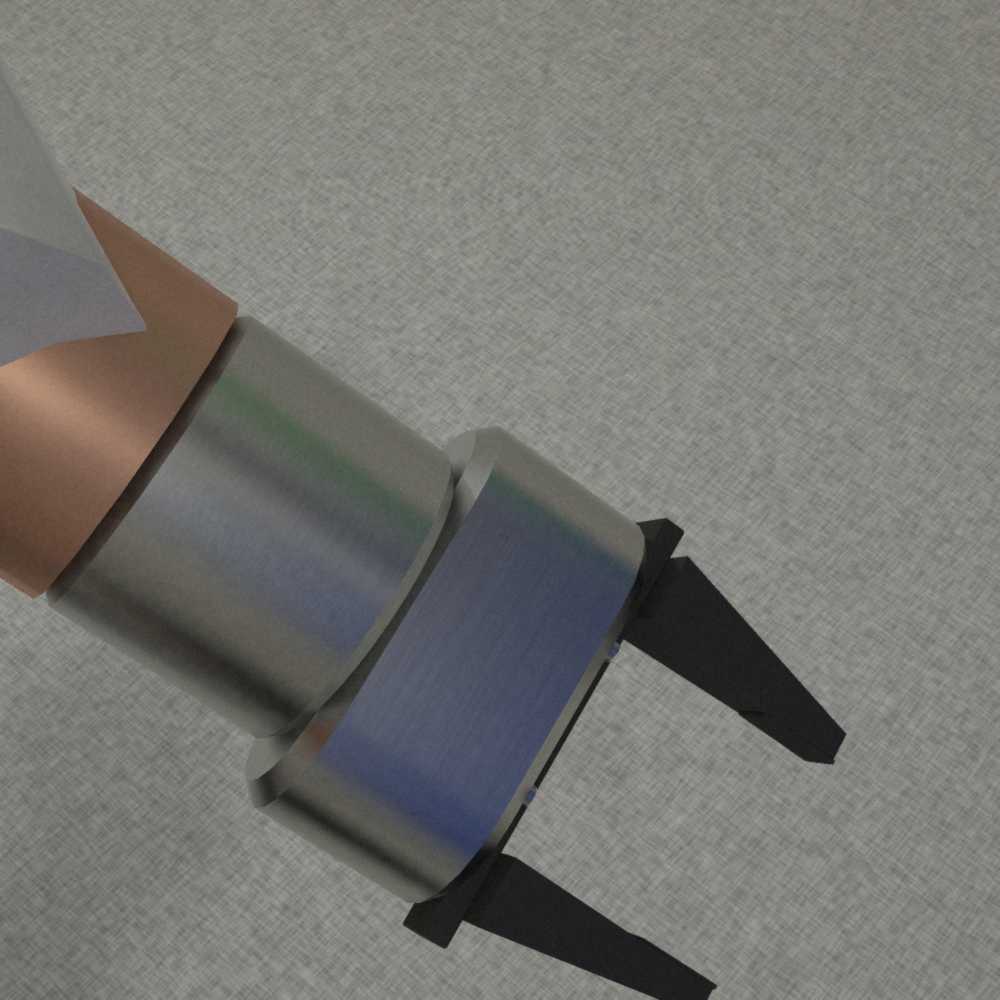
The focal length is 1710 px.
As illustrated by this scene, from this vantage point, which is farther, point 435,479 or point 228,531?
point 435,479

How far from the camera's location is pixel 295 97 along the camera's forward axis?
1.551 meters

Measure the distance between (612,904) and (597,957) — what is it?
80.9 cm

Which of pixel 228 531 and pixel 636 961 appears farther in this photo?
pixel 636 961

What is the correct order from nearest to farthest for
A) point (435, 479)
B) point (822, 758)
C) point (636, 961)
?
point (435, 479) → point (636, 961) → point (822, 758)

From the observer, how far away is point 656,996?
35.7 centimetres

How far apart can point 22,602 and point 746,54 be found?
2.687 ft

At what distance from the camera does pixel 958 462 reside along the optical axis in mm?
1327

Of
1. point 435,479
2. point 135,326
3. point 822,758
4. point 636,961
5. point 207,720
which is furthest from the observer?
point 207,720

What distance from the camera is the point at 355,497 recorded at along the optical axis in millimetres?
317

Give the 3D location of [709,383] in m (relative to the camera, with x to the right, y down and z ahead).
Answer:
(0.168, -0.094, 1.371)

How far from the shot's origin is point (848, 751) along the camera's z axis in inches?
47.08

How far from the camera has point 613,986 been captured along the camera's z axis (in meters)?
1.108

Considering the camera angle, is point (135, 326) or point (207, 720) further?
point (207, 720)

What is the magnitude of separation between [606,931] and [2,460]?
0.505 ft

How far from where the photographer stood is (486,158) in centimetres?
150.8

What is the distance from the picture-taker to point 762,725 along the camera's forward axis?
0.381m

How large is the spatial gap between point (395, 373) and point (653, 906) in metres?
0.483

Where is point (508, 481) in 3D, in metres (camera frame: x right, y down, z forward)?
(0.002, -0.004, 0.341)

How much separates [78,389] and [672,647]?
0.140 meters

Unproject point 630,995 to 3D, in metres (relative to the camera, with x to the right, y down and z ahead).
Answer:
(0.084, 0.320, 1.104)

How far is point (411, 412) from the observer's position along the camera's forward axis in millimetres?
1358

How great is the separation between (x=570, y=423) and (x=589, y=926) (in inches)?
39.90
